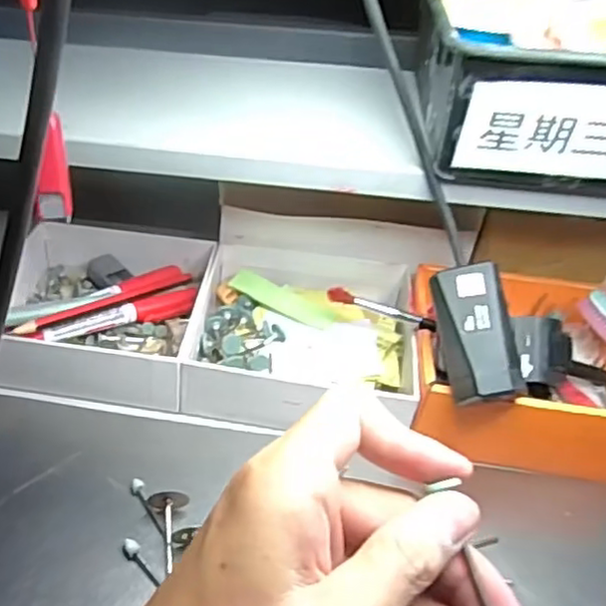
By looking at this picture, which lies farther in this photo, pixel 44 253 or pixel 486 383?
pixel 44 253

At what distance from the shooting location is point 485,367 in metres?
0.328

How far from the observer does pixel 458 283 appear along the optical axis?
35.1cm

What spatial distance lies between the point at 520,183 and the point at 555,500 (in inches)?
6.53

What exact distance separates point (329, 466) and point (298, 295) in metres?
0.278

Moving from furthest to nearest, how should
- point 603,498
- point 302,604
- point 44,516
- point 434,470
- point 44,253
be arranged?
point 44,253, point 603,498, point 44,516, point 434,470, point 302,604

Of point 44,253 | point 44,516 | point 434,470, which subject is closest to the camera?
point 434,470

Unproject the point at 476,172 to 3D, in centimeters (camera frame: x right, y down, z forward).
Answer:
(8.0, -6.0, 34.4)

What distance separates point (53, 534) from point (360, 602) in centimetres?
19.6

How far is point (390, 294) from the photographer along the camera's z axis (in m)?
0.477

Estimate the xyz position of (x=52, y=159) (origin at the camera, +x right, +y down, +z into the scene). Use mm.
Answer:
(-107, -60, 275)

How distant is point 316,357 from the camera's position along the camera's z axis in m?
0.413

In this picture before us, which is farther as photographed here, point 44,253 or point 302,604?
point 44,253

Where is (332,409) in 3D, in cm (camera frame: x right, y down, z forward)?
(0.7, 3.2, 19.5)

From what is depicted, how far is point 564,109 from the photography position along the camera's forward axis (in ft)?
1.057

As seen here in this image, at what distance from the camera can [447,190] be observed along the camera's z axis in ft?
1.163

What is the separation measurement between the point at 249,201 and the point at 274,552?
326mm

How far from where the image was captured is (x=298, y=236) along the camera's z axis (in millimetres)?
478

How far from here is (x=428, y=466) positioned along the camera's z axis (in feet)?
0.653

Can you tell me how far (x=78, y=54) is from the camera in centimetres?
40.5

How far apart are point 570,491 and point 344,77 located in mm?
285

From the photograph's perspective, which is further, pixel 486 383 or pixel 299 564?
pixel 486 383

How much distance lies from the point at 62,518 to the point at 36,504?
17 mm
